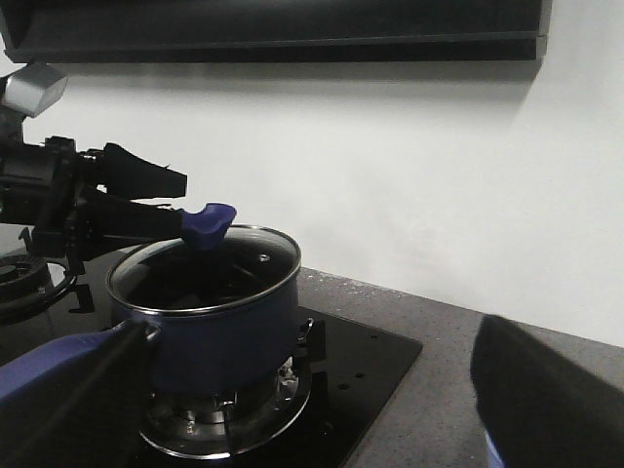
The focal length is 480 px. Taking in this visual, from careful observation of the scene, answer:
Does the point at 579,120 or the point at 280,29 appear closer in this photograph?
the point at 579,120

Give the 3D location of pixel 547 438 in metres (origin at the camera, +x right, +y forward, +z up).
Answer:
(0.041, 0.084, -0.038)

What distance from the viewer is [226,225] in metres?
0.414

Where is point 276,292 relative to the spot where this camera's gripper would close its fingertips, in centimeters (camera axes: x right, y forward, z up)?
(-3.3, 27.1, -2.4)

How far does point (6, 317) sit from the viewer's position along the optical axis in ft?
2.074

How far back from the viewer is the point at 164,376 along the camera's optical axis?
381mm

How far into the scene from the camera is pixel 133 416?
3.97 inches

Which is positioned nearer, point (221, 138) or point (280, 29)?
point (280, 29)

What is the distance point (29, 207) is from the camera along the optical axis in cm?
34.5

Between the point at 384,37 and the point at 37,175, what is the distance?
33.6cm

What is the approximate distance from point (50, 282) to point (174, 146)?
0.907 feet

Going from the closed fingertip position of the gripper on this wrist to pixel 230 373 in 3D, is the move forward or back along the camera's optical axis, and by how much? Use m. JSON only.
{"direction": "forward", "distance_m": 0.266}

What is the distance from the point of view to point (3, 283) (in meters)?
0.652

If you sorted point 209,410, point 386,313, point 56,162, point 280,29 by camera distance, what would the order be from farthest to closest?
point 386,313, point 280,29, point 209,410, point 56,162

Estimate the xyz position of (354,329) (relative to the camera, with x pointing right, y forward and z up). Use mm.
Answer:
(46, 572, -126)

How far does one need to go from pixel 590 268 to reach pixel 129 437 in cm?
54.3

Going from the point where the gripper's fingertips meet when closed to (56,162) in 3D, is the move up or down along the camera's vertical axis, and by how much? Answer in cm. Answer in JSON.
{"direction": "up", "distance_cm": 7.7}

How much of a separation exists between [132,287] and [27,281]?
0.370m

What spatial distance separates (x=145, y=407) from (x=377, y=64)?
518mm

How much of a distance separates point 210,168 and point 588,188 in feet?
1.733

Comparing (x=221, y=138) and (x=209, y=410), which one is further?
(x=221, y=138)

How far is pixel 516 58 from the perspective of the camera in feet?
1.393

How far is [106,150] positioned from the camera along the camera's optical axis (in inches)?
16.27

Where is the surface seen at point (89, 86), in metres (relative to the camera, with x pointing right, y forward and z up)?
(-0.399, 0.849, 0.242)

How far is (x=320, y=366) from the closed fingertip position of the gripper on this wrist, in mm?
416

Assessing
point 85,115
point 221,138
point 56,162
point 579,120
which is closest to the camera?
point 56,162

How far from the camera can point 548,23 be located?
44.6cm
